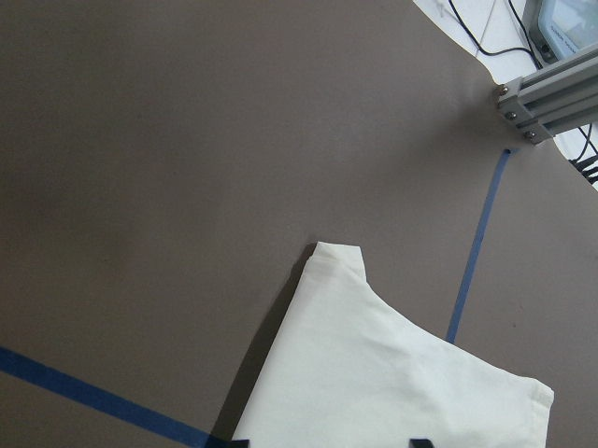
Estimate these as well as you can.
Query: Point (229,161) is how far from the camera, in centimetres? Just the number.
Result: 29.1
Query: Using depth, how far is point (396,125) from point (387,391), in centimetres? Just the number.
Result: 21.5
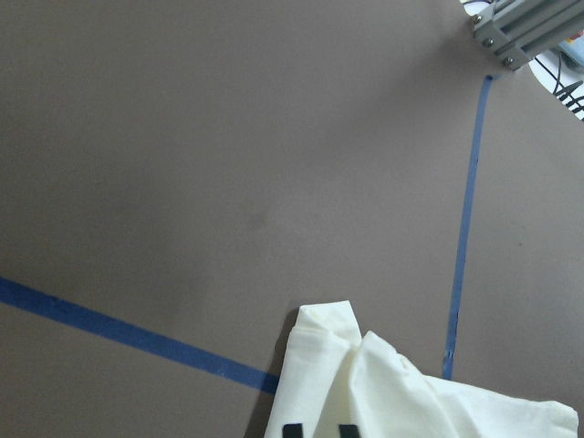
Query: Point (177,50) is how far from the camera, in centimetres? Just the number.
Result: 26.3
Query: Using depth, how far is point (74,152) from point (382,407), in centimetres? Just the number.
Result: 22.9
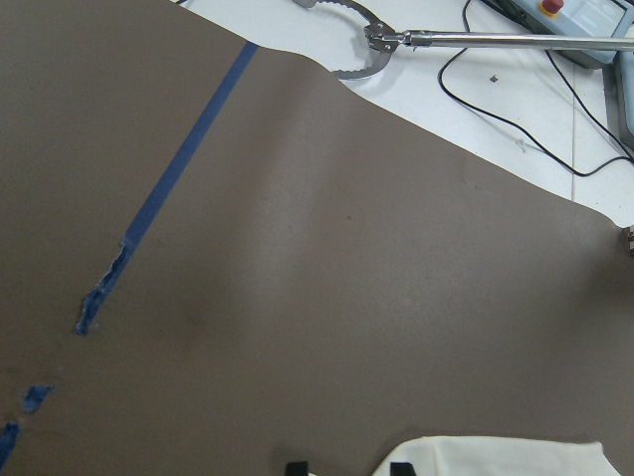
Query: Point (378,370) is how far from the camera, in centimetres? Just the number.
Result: 28.9
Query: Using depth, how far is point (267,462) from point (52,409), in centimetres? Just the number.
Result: 11.1
